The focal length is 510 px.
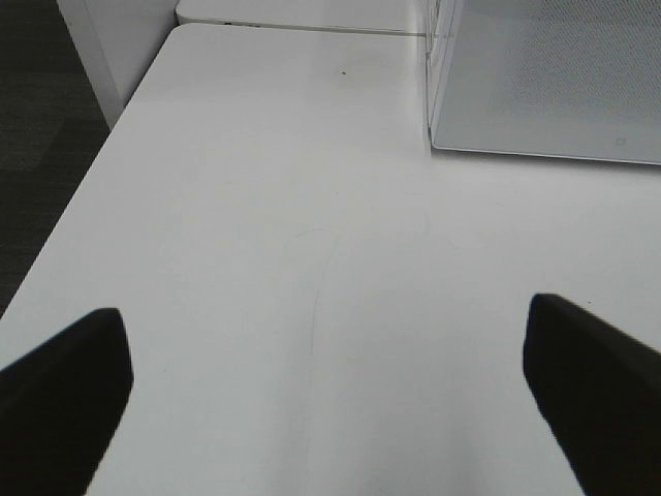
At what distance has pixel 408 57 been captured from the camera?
665 mm

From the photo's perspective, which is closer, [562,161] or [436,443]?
[436,443]

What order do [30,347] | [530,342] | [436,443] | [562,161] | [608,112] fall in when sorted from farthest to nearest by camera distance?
[562,161] > [608,112] > [30,347] > [436,443] > [530,342]

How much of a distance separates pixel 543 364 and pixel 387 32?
2.183 feet

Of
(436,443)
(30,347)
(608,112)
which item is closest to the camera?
(436,443)

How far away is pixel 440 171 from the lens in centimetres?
52.3

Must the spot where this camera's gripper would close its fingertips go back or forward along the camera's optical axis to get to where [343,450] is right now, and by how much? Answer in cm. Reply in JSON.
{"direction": "forward", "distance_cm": 22.3}

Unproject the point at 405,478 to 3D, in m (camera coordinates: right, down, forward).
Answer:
(0.050, 0.164, 0.332)

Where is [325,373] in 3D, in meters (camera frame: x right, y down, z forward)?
(-0.002, 0.110, 0.379)

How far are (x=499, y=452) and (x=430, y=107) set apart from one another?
340 mm

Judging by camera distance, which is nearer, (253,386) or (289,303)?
(253,386)

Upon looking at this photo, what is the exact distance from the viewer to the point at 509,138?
50.7 centimetres

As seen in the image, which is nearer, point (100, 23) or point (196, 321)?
point (196, 321)

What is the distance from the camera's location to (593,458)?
97mm

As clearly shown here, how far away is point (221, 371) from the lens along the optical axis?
38.1 centimetres

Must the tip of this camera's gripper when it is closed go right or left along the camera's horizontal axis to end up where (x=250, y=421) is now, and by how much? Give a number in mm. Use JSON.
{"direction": "left", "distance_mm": 54}

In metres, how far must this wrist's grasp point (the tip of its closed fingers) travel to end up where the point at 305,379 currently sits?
0.269

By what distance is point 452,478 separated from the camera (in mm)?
332

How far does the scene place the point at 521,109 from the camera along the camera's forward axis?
0.480m

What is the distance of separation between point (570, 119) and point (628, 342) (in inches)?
17.32

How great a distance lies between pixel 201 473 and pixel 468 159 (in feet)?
1.247

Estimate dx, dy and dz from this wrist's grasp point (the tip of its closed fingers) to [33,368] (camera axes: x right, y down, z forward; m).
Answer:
(-0.052, -0.007, -0.030)

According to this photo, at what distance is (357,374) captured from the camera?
14.93 inches

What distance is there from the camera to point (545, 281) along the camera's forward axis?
43.2 cm

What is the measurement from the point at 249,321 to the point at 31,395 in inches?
12.90

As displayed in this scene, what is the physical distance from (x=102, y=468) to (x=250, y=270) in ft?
0.586

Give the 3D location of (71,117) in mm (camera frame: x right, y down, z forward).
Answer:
(-1012, -426, 2028)
